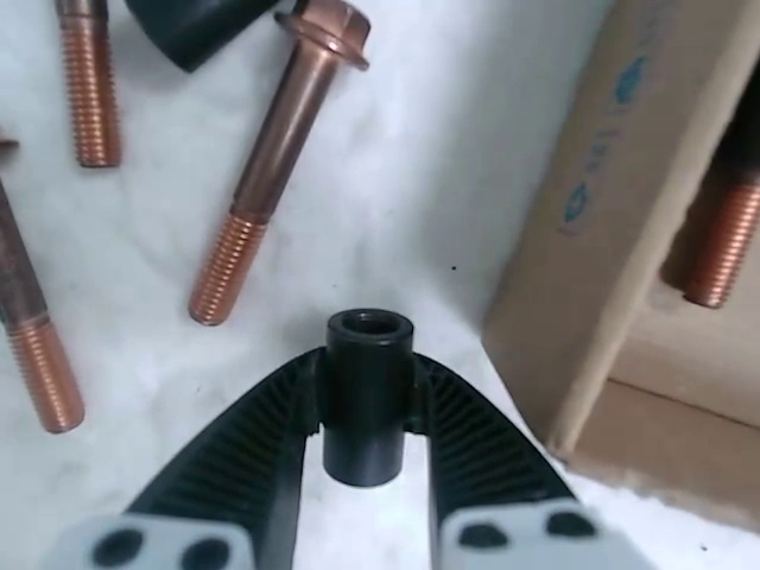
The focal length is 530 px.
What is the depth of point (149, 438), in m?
0.142
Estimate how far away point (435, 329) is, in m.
0.136
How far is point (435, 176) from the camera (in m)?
0.126
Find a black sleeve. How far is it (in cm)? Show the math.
Pixel: (366, 393)
Edge pixels: (366, 309), (378, 486)
Span in the image = √((378 - 366)² + (486 - 309)²) = 177 px
Real span ≈ 4.1 cm
Depth = focal length · real span / span in the image = 530 · 4.1 / 177 = 12.3 cm
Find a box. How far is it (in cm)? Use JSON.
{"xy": [616, 215], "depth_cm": 8.6}
